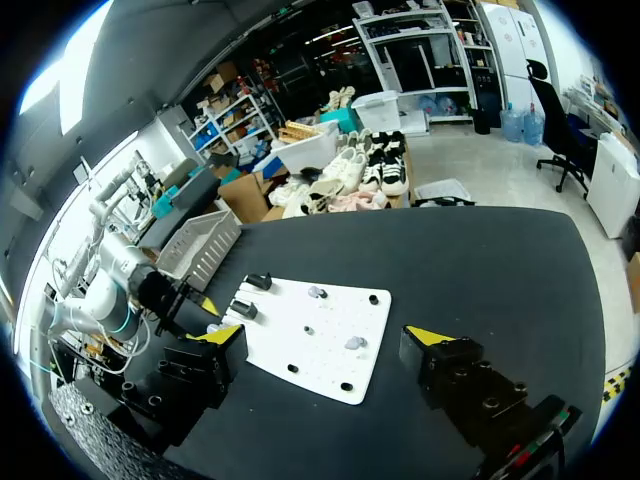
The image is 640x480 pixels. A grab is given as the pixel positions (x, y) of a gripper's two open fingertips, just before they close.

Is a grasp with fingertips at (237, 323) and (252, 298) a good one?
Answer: Yes

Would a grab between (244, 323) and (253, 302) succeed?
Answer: Yes

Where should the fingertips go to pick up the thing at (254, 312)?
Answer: [[232, 312], [266, 311]]

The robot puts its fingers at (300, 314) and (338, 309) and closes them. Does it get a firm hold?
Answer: No

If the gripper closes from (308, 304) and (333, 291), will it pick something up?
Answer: Yes

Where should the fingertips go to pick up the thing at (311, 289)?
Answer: [[305, 304], [336, 289]]

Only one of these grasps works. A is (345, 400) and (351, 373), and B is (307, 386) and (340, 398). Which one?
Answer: A

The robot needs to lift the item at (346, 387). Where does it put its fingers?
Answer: [[345, 399], [351, 374]]

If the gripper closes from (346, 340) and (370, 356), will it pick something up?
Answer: Yes

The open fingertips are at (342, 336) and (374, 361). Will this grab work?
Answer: Yes

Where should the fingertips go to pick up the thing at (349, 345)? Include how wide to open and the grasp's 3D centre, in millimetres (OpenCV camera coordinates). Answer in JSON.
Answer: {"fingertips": [[343, 364], [373, 329]], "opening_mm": 57, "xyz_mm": [42, 117, 236]}

